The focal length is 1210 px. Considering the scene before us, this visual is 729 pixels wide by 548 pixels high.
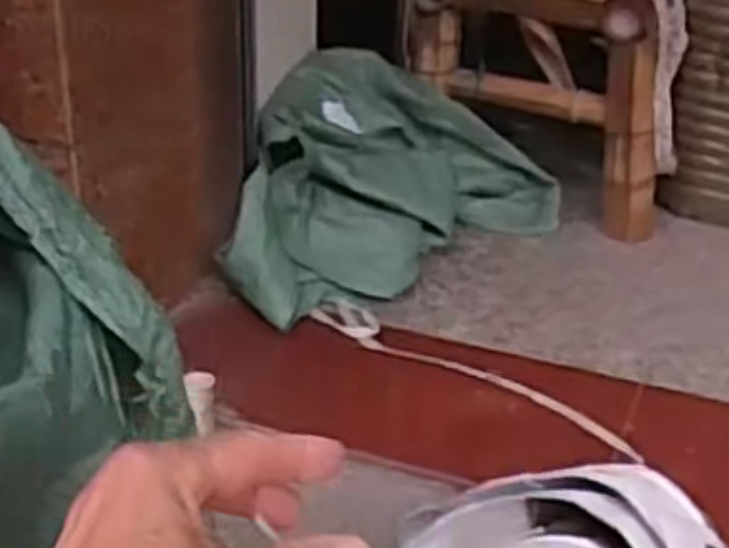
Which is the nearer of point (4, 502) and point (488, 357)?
point (4, 502)

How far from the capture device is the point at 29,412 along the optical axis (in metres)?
0.534

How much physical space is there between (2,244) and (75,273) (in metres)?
0.059

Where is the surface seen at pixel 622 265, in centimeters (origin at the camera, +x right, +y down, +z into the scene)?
(28.8, -0.9, 135.6)

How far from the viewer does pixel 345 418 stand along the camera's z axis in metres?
1.079

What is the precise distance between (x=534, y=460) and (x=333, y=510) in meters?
0.178

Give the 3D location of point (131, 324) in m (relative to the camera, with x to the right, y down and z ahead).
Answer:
(-0.127, 0.028, 0.655)

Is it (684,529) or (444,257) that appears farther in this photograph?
(444,257)

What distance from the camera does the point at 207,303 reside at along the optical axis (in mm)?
1240

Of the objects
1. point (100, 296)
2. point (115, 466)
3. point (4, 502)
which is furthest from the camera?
point (100, 296)

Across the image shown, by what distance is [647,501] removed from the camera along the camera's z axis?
85.3 centimetres

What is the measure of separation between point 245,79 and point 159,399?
2.077ft

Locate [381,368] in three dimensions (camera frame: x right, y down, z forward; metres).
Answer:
(0.017, 0.092, 1.168)

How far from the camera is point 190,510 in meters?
0.369

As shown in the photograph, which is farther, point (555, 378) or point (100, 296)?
point (555, 378)

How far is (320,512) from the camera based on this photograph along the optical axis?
3.351 feet

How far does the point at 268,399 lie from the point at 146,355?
0.449 meters

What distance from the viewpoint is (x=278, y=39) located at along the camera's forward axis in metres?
1.380

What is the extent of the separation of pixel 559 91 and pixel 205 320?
491 mm

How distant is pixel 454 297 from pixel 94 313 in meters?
0.684

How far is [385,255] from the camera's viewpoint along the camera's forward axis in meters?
1.301

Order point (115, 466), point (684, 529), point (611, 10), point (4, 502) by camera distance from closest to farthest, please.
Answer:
point (115, 466), point (4, 502), point (684, 529), point (611, 10)

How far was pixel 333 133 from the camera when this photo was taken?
1329 mm
